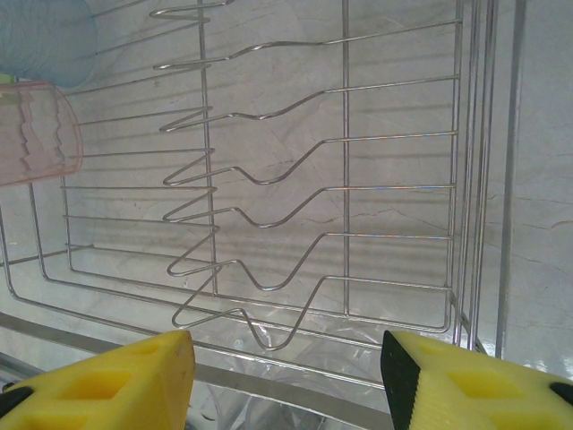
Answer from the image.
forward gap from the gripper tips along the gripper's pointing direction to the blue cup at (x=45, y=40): 9.8 in
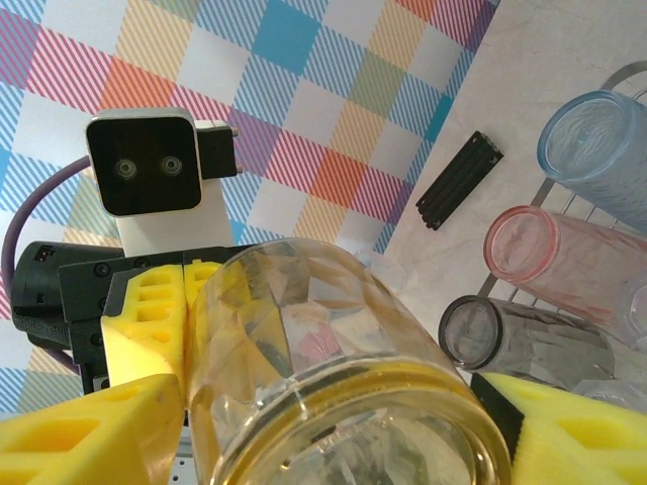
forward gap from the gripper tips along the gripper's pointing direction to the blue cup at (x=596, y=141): 7.9 in
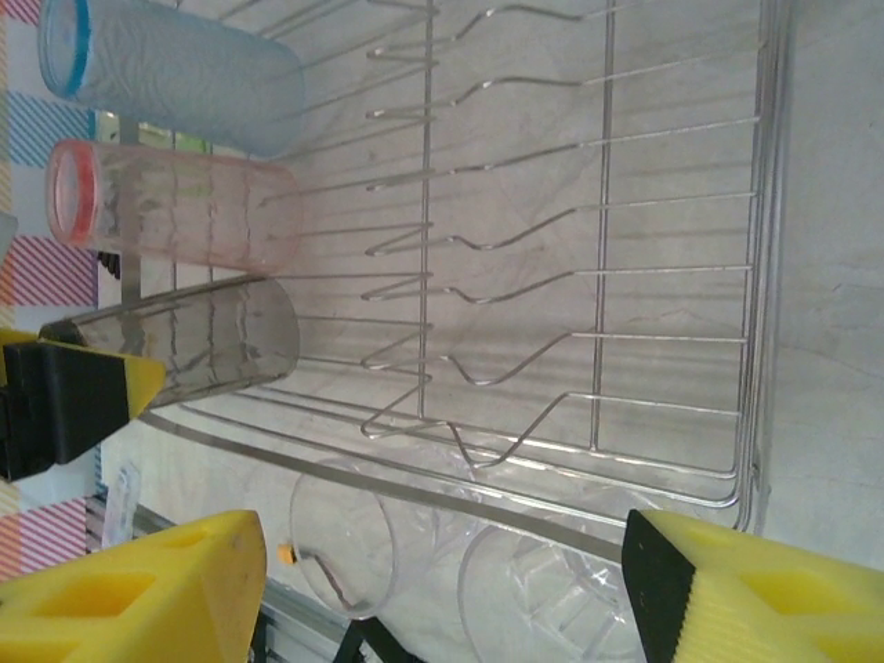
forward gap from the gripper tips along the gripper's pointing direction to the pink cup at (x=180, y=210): 10.4 in
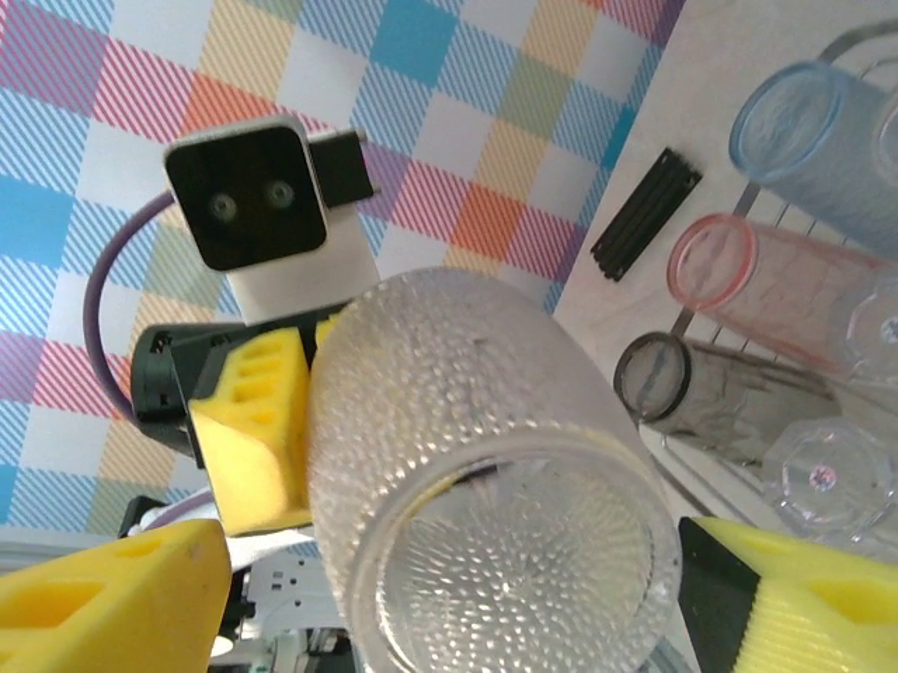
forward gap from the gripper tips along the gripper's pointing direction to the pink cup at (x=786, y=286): 8.9 in
